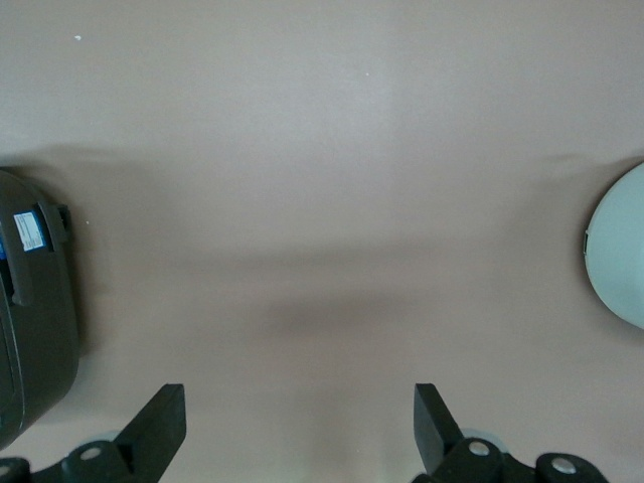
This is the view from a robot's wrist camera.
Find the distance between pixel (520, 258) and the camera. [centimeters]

Around 55.5cm.

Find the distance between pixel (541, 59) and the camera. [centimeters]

Around 50.1cm.

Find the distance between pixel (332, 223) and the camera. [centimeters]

Around 55.0cm.

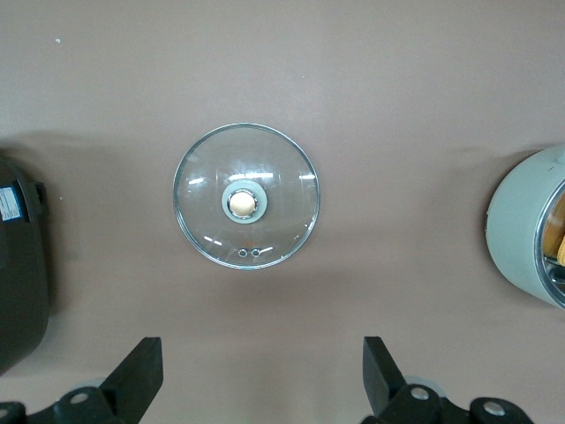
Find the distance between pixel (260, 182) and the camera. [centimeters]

Around 56.0cm.

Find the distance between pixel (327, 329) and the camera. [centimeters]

Around 60.4cm.

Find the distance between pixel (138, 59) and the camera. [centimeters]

Around 53.0cm.

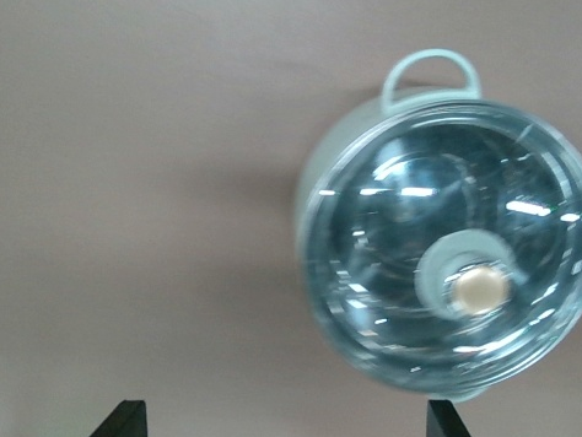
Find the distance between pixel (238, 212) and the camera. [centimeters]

Around 49.9cm.

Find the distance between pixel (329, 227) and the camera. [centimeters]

Around 38.4cm.

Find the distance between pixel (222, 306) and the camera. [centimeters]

Around 53.1cm.

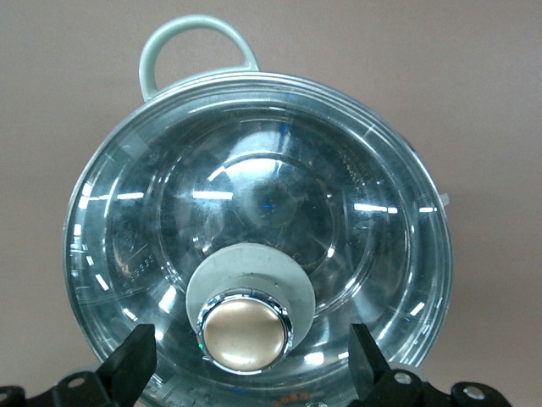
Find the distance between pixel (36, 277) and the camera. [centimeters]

Around 36.7cm.

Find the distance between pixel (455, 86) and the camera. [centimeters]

Around 30.0cm.

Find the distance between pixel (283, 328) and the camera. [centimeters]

Around 14.8cm.

